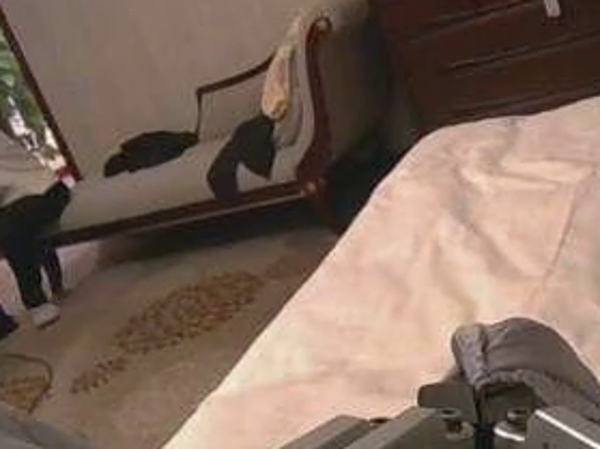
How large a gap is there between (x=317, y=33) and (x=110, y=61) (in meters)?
1.72

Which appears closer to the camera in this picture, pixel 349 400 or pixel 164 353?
pixel 349 400

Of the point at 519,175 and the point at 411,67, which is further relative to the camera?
the point at 411,67

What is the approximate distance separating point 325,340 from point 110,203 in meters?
2.97

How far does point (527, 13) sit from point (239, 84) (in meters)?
1.56

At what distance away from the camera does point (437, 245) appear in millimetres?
1225

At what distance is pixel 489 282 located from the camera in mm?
1038

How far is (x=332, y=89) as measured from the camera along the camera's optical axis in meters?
3.27

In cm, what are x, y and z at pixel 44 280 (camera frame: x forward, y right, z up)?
(395.7, -111.9, -24.6)

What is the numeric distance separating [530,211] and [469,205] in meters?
0.14

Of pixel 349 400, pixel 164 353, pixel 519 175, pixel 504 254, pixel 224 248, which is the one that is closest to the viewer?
pixel 349 400

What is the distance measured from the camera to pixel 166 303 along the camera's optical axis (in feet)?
11.40

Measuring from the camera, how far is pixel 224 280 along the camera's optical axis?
347.1 centimetres

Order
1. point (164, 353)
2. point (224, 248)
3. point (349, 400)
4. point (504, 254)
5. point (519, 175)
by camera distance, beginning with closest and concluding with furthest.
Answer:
point (349, 400), point (504, 254), point (519, 175), point (164, 353), point (224, 248)

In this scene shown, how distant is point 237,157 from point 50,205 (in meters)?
0.94

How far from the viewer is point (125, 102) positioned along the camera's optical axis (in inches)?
179.34

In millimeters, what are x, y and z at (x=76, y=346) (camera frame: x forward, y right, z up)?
(3375, -835, -465)

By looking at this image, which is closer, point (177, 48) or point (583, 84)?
point (583, 84)

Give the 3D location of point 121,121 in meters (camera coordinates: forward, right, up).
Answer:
(4.622, -0.924, 0.549)

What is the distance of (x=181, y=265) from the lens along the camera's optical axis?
12.704 ft

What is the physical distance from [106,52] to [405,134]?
164.4cm

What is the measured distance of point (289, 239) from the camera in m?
3.64

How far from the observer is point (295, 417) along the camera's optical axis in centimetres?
89.8
